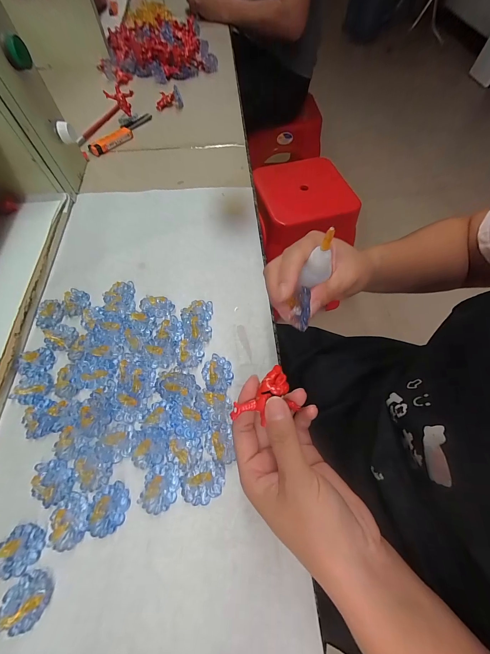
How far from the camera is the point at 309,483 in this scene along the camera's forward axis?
15.1 cm

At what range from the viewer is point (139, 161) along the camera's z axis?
456mm

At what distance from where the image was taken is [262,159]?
1.038 m

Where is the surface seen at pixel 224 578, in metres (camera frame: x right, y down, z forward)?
(-0.016, 0.191, 0.197)

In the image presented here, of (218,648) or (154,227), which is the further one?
(154,227)

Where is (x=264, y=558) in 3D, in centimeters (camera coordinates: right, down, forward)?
(1.5, 18.0, 20.1)

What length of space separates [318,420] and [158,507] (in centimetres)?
19.3

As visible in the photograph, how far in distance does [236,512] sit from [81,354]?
0.217m

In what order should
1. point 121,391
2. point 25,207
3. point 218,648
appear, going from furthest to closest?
point 25,207 → point 121,391 → point 218,648

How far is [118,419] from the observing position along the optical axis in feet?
0.807

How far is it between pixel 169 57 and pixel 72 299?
0.592 m

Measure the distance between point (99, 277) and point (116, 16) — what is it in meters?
0.879

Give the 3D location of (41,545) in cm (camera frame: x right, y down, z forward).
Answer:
(-16.0, 17.2, 20.3)

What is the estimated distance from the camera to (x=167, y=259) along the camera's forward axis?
13.43 inches

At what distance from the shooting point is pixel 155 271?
0.331 meters

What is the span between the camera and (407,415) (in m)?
0.236

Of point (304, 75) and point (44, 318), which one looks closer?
point (44, 318)

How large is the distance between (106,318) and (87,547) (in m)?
0.200

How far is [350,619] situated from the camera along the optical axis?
0.459ft

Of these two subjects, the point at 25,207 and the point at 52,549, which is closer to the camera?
the point at 52,549

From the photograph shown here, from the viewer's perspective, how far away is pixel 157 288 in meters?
0.320

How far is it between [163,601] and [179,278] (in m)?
0.298

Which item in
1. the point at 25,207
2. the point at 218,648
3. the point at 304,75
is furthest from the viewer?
the point at 304,75
